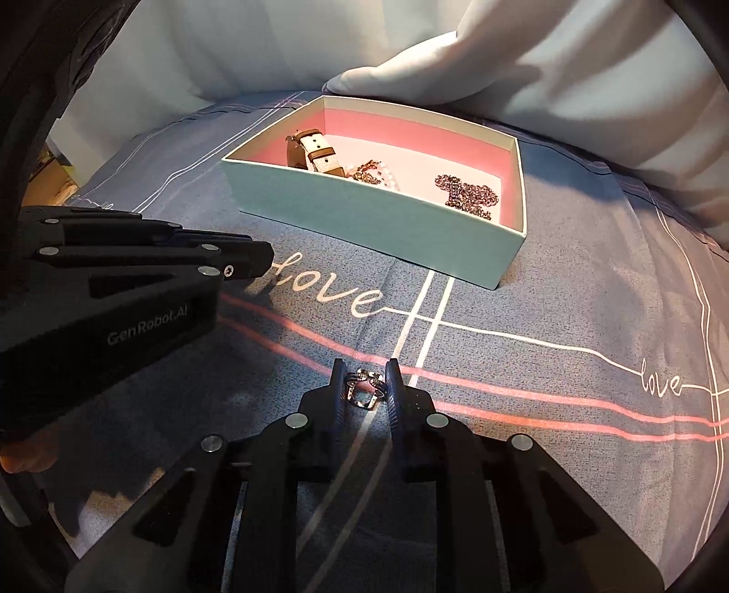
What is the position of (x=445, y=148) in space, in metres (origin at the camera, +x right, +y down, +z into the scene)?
(0.079, -0.140, 0.236)

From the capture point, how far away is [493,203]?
20.6 cm

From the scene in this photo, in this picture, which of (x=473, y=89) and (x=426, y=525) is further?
(x=473, y=89)

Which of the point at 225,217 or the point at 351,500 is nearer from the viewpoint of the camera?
the point at 351,500

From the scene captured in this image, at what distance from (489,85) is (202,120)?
0.485m

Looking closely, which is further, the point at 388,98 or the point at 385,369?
the point at 388,98

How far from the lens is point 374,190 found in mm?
138

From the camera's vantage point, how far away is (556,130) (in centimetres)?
23.9

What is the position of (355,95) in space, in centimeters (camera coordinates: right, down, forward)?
(-1.3, -30.2, 34.8)

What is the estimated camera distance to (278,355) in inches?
5.16

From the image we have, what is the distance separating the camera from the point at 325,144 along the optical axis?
16.0 centimetres

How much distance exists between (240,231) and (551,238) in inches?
9.13

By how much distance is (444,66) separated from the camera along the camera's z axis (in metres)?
0.205

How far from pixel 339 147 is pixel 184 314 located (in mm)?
249

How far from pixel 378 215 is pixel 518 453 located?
13.1 cm

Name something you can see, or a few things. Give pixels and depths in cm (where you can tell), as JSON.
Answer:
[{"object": "small metal ring", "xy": [363, 389]}, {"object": "watch", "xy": [315, 153], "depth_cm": 15.7}, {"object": "blue bedsheet", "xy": [547, 292], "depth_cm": 15.2}, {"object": "open box", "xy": [378, 219], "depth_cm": 15.4}]

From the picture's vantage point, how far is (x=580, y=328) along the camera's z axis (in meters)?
0.133

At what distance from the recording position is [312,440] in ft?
0.233
